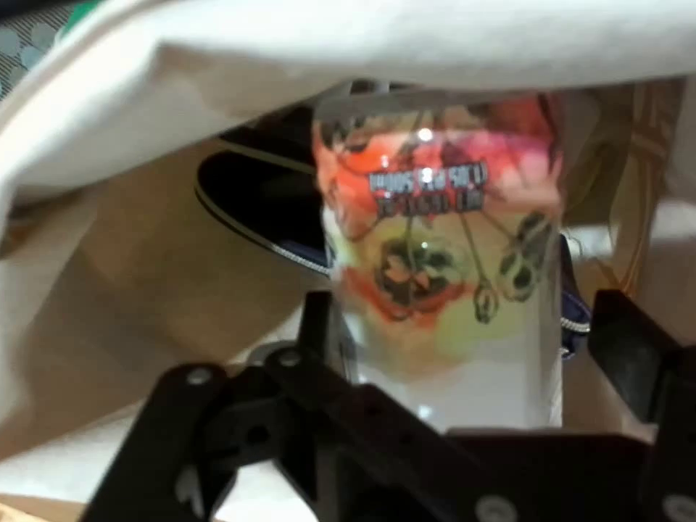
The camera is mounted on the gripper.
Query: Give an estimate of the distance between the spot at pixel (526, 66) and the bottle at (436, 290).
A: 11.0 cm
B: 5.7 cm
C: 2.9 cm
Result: B: 5.7 cm
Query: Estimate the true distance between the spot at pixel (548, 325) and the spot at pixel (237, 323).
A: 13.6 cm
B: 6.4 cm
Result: A: 13.6 cm
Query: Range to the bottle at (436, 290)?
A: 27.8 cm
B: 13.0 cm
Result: B: 13.0 cm
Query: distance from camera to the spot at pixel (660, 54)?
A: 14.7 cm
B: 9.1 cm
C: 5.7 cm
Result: B: 9.1 cm
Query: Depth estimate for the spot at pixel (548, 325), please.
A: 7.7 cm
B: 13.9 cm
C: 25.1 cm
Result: B: 13.9 cm
